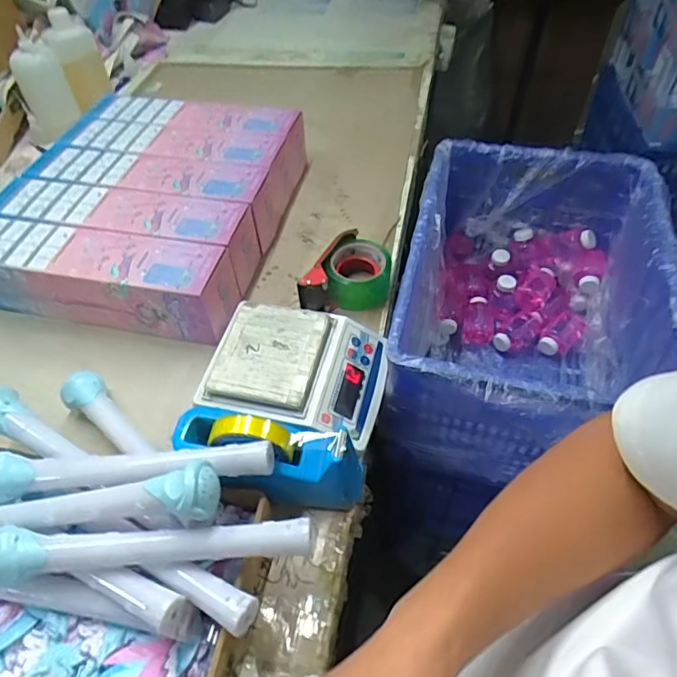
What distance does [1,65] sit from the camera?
1104 mm

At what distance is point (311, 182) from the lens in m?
0.978

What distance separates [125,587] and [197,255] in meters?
0.414

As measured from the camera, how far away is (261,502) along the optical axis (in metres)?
0.552

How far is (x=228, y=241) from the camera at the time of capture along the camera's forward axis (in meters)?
0.723

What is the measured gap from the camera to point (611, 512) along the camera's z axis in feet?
1.036

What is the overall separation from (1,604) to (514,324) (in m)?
0.838

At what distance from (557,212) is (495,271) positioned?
15.5 centimetres

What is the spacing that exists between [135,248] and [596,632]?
673 mm

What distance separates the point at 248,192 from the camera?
786 millimetres

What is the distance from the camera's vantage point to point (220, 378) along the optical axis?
0.629 m

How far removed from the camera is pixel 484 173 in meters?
0.924

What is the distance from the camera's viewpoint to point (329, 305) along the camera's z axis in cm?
76.5

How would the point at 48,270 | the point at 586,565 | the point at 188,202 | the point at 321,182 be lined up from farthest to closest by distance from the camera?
the point at 321,182
the point at 188,202
the point at 48,270
the point at 586,565

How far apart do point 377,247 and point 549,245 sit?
0.401 m

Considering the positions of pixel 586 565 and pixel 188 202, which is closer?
pixel 586 565

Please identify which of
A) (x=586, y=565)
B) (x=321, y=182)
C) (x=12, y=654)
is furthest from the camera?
(x=321, y=182)

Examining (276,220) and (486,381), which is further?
(276,220)

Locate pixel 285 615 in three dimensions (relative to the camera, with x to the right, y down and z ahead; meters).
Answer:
(-0.054, 0.284, 0.526)

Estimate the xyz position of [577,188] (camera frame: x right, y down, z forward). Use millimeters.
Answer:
(416, -260, 890)

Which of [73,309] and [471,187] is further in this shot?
[471,187]

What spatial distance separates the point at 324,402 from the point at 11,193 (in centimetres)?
63.1

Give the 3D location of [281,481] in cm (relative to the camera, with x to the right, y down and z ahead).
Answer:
(-6.1, 15.3, 54.8)
